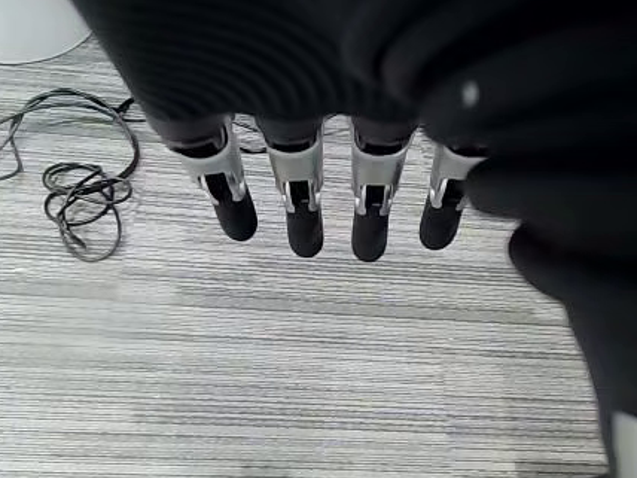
Range to pixel (139,27)? Reply in plain English. -> Maybe 68 millimeters.
whats closer to the camera pixel (331,249) or pixel (404,380)
Reply in plain English. -> Pixel (404,380), I think.
What distance separates pixel (599,291) from the camera? Reply in plain English. -> 60 millimeters from the camera.
How far from the camera would you say pixel (14,444) is? Reply in plain English. -> 533 millimeters.
How distant is pixel (139,27) from pixel (599,291)? Reply in plain English. -> It's about 70 millimeters.
